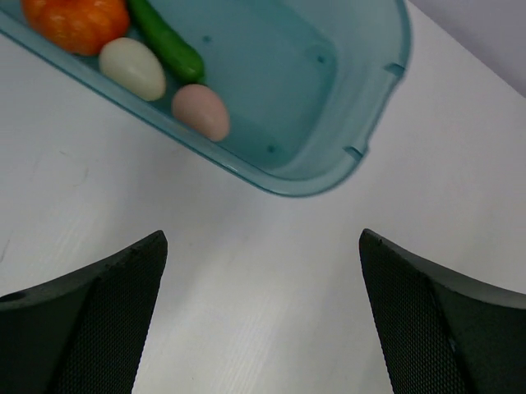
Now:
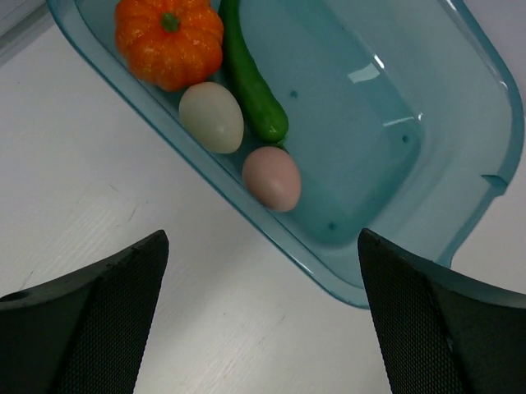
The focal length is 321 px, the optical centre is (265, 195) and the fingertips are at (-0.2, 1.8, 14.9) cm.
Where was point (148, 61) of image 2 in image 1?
[58, 28]
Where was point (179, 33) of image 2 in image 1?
out of view
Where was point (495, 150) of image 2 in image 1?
[391, 45]
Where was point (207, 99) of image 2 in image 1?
[124, 53]
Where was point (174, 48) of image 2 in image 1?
[78, 11]
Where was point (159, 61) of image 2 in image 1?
[68, 25]
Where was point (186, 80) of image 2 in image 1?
[97, 38]
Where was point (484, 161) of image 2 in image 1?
[387, 57]
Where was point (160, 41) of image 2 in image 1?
[63, 6]
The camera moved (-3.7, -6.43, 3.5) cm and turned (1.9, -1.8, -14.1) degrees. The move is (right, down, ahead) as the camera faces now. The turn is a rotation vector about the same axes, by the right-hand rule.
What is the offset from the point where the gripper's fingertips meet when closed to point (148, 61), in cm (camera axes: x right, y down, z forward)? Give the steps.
Match in image 1: (58, 28)
Lens distortion: small
Without the rotation = (58, 28) rotated by (-1.9, 1.8, 14.1) degrees = (119, 2)
Parallax in y = 2 - 61 = -59 px
Pixels from centre = 2 - 195 = -193 px
Depth = (focal length · move down - pixels from centre · move ahead) / parallax = (321 · (-6.43) - (-193) · 3.5) / (-59) = (-2064.03 - (-675.5)) / (-59) = -1388.53 / (-59) = 23.5 cm
Right of the camera = (x - centre x) · depth / focal length = (148 - 265) · 23.5 / 321 = -8.6 cm
Down from the camera = (y - centre y) · depth / focal length = (61 - 195) · 23.5 / 321 = -9.8 cm
Offset = (right, down, depth) - fingertips = (-8.6, -9.8, 23.5) - (-0.2, 1.8, 14.9) = (-8.4, -11.6, 8.6) cm
Between the fingers? no
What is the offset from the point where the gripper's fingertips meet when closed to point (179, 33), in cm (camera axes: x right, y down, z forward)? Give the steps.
Match in image 1: out of view, so can't triangulate
Estimated depth ≈ 23.1 cm
Right of the camera = (x - centre x) · depth / focal length = (179 - 265) · 23.1 / 321 = -6.2 cm
Down from the camera = (y - centre y) · depth / focal length = (33 - 195) · 23.1 / 321 = -11.7 cm
Offset = (right, down, depth) - fingertips = (-6.2, -11.7, 23.1) - (-0.2, 1.8, 14.9) = (-6.0, -13.5, 8.2) cm
Between the fingers? no
